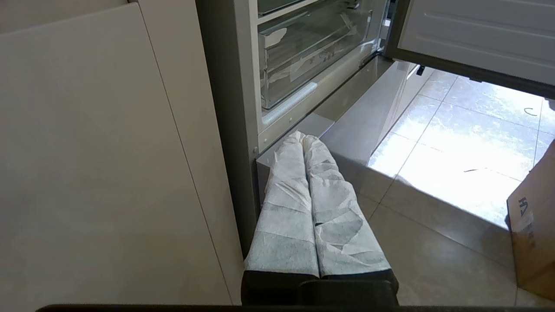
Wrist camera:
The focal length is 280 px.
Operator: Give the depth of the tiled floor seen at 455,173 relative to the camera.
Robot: The depth is 141.7 cm.
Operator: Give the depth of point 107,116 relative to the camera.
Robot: The depth is 30.7 cm.
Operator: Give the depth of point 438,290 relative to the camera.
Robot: The depth is 101.2 cm.
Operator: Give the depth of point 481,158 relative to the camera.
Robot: The depth is 148.0 cm.
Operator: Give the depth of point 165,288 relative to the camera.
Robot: The depth is 51.9 cm.
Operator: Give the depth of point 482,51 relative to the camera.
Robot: The depth is 62.2 cm.
